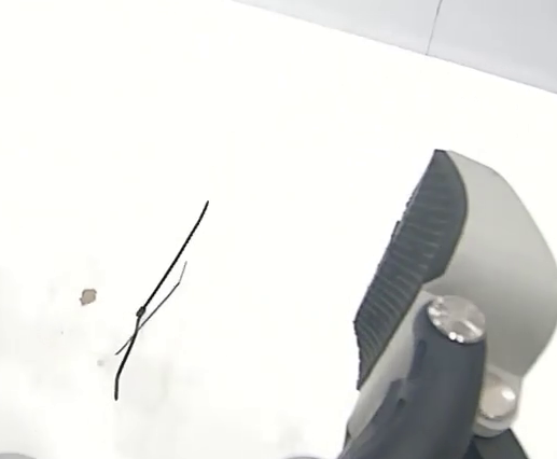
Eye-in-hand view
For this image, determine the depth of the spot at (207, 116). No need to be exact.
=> About 0.47 metres.
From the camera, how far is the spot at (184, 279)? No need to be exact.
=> About 0.40 metres.
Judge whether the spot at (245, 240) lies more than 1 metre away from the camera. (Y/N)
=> N.
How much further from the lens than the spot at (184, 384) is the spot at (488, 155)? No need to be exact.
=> About 0.11 metres.
